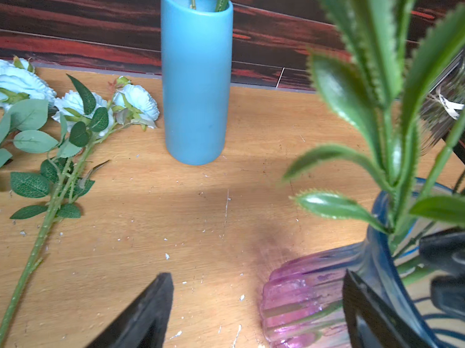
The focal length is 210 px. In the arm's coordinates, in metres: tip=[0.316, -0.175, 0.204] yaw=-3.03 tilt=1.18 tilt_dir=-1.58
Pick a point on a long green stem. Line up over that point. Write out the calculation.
Long green stem: pixel (62, 187)
Where the gripper would land: (207, 322)
Gap right in the picture ≈ -0.206 m
Gap up in the picture ≈ 0.131 m
Picture right, in the arm's axes = (cos(yaw), sin(yaw)) = (cos(-3.03), sin(-3.03)) = (-0.994, -0.111)
Picture up, in the arm's axes = (-sin(yaw), cos(yaw)) = (0.111, -0.994)
Move = gap right × picture right + gap up × picture up = -0.206 × (-0.994, -0.111) + 0.131 × (0.111, -0.994) = (0.219, -0.107) m
Target = tip + move = (0.316, -0.175) + (0.219, -0.107) = (0.535, -0.282) m
Length of the move = √(0.219² + (-0.107)²) = 0.244 m
Lined up before moving (within 0.02 m)? 0.244 ≥ 0.02, so no
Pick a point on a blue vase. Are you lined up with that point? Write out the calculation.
Blue vase: pixel (196, 32)
Where the gripper would land: (207, 322)
Gap right in the picture ≈ -0.059 m
Gap up in the picture ≈ 0.206 m
Picture right, in the arm's axes = (cos(yaw), sin(yaw)) = (cos(-3.03), sin(-3.03)) = (-0.994, -0.111)
Picture up, in the arm's axes = (-sin(yaw), cos(yaw)) = (0.111, -0.994)
Move = gap right × picture right + gap up × picture up = -0.059 × (-0.994, -0.111) + 0.206 × (0.111, -0.994) = (0.082, -0.198) m
Target = tip + move = (0.316, -0.175) + (0.082, -0.198) = (0.398, -0.373) m
Length of the move = √(0.082² + (-0.198)²) = 0.214 m
Lined up (within 0.02 m)? 0.214 ≥ 0.02, so no
